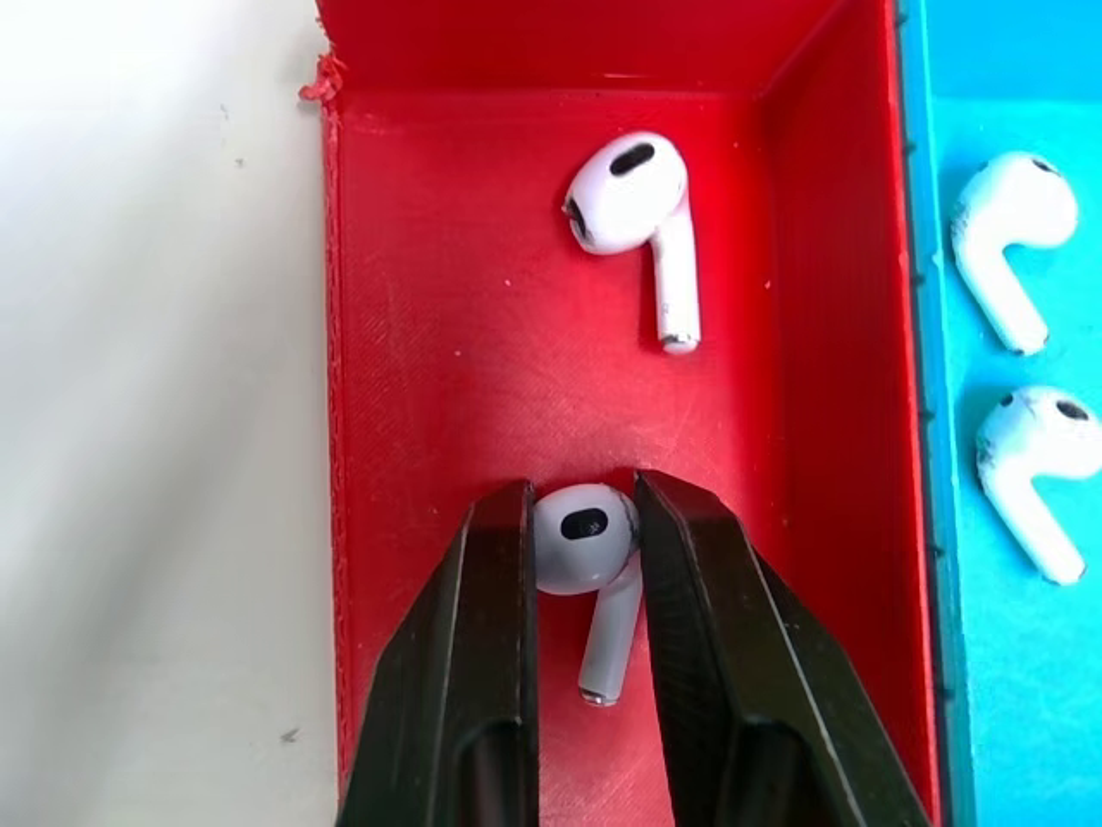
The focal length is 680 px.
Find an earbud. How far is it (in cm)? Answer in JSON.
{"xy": [629, 193], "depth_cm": 9.8}
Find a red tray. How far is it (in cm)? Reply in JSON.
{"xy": [495, 357], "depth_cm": 10.9}
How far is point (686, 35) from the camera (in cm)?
9.9
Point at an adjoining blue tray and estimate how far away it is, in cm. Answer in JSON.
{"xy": [1001, 76], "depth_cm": 11.5}
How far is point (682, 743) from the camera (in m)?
0.070
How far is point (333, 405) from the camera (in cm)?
10.6
